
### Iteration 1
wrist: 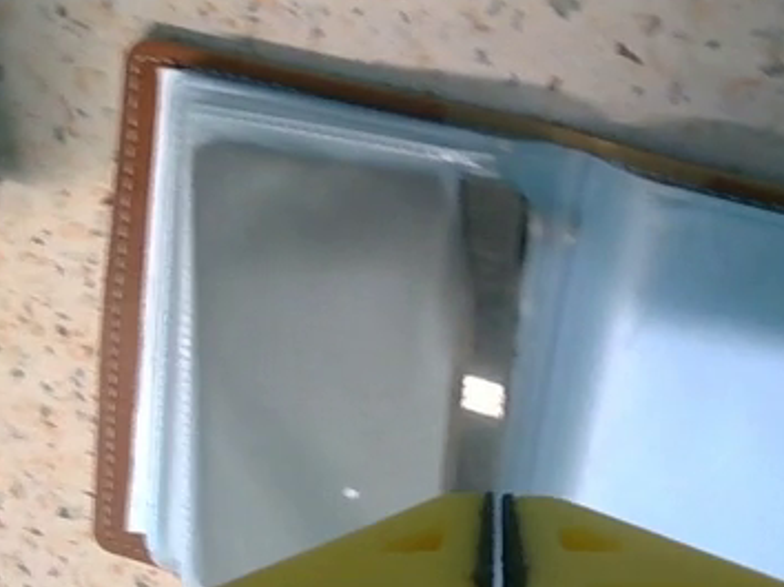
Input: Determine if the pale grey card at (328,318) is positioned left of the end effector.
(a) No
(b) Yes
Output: (b)
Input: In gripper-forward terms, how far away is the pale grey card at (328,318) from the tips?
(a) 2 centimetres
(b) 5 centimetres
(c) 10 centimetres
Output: (b)
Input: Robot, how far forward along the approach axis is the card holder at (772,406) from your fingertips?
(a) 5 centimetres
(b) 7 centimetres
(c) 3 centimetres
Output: (c)

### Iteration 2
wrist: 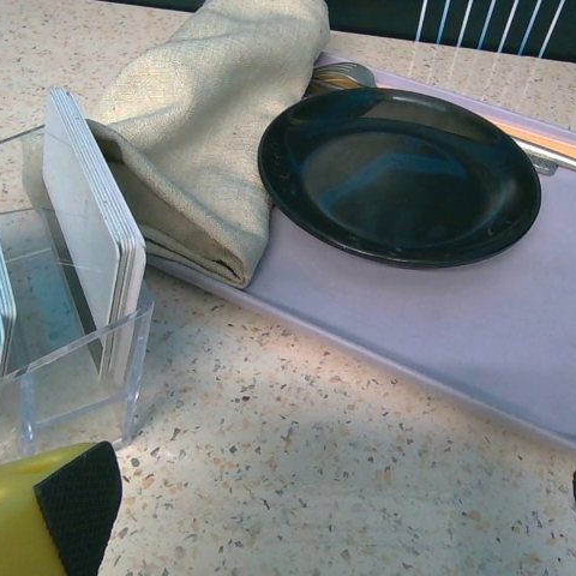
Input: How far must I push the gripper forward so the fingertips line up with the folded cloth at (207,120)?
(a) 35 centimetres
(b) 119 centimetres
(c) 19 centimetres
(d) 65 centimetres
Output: (c)
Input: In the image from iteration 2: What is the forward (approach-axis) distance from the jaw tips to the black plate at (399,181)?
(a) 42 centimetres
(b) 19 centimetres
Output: (b)
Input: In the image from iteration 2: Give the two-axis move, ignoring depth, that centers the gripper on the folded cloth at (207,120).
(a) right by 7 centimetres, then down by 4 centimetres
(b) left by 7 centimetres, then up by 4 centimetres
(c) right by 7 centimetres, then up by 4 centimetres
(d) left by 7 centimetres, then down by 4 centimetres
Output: (b)
